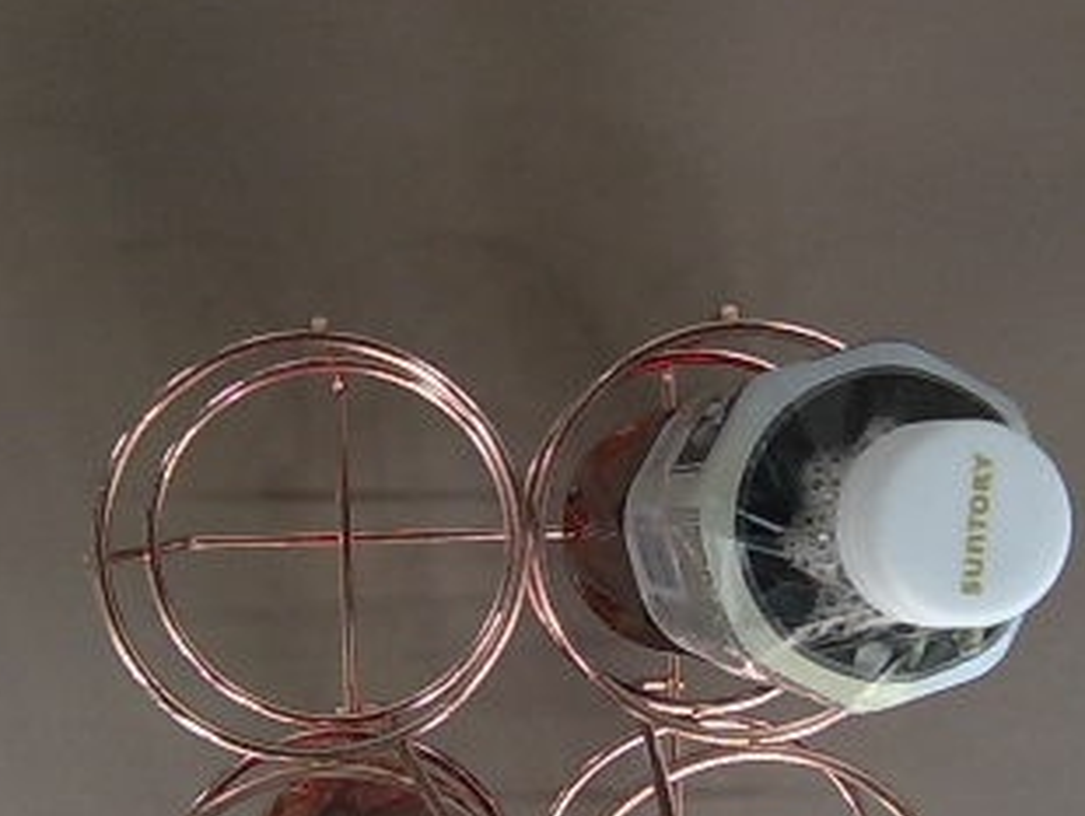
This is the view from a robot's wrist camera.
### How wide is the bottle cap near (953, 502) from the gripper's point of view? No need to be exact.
3 cm.

